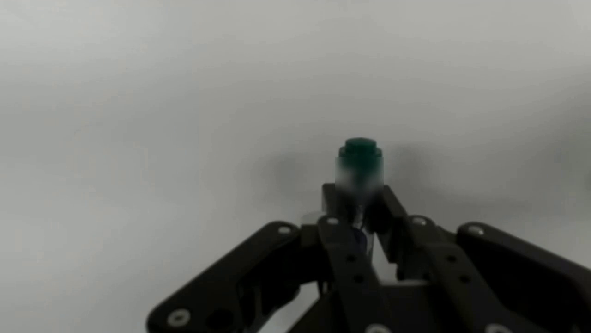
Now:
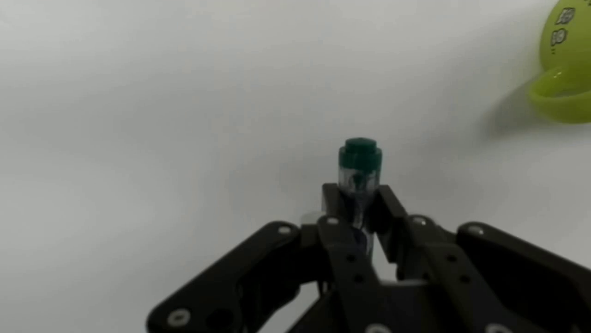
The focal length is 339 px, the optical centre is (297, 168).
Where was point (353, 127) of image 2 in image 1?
[431, 171]
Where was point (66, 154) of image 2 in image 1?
[84, 177]
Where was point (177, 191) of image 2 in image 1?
[208, 230]
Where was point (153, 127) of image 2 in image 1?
[186, 154]
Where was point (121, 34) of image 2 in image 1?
[159, 42]
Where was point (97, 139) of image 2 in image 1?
[121, 162]
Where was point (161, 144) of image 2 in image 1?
[194, 174]
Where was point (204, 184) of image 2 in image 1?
[241, 224]
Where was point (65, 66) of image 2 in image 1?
[91, 76]
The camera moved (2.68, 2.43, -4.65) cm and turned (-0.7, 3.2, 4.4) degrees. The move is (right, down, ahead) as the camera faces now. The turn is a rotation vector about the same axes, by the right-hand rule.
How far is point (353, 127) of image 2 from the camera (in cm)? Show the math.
Same point in image 1: (431, 171)
Lens distortion: small
Without the rotation = (431, 171) rotated by (0.7, -3.2, -4.4) degrees = (409, 157)
Shift in x = 409 - 353 = 56 px
Pixels from centre = 409 - 297 = 112 px
Depth = (focal length * move right - pixels from centre * move ahead) / shift = (339 * 2.68 - 112 * (-4.65)) / 56 = (908.52 - (-520.8)) / 56 = 1429.32 / 56 = 25.5 cm
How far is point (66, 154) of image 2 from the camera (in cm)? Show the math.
Same point in image 1: (84, 177)
Lens distortion: small
Without the rotation = (84, 177) rotated by (0.7, -3.2, -4.4) degrees = (58, 191)
Shift in y = 191 - 154 = 37 px
Pixels from centre = 191 - 168 = 23 px
Depth = (focal length * move down - pixels from centre * move ahead) / shift = (339 * 2.43 - 23 * (-4.65)) / 37 = (823.77 - (-106.95)) / 37 = 930.72 / 37 = 25.2 cm
